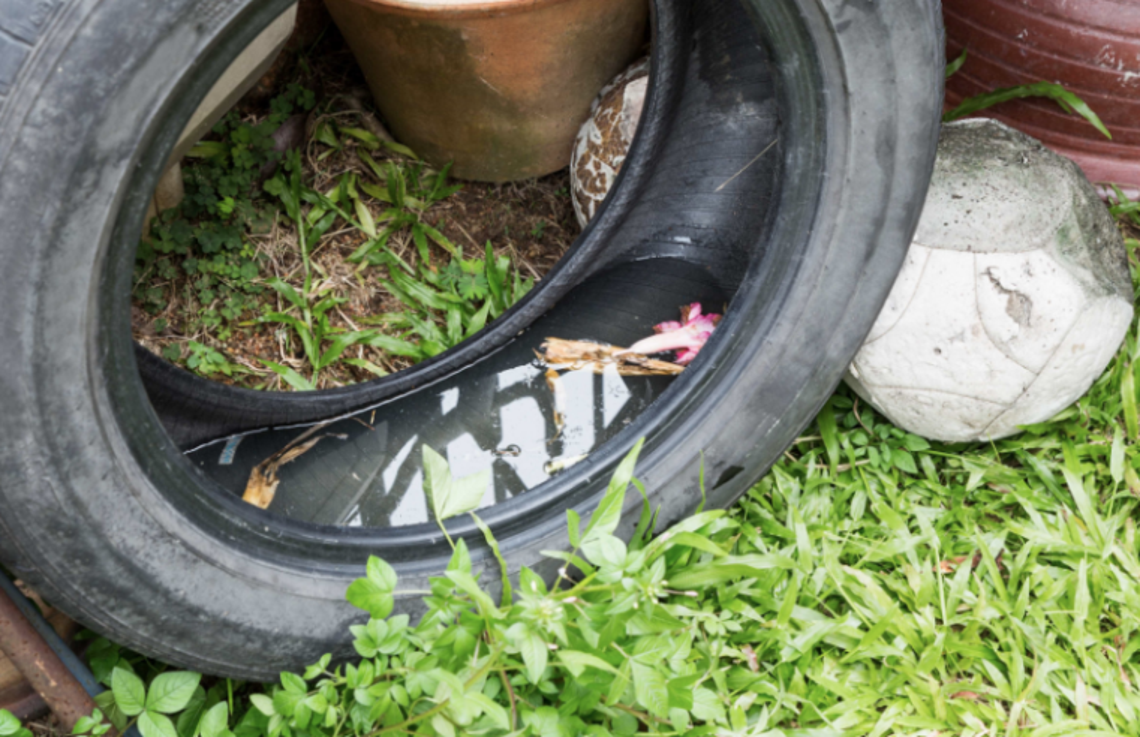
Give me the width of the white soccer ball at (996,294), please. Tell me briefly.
8.4 inches or so.

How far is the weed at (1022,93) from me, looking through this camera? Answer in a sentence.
The depth is 36.0 inches.

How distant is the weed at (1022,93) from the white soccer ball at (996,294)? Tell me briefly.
About 8.0 inches apart.

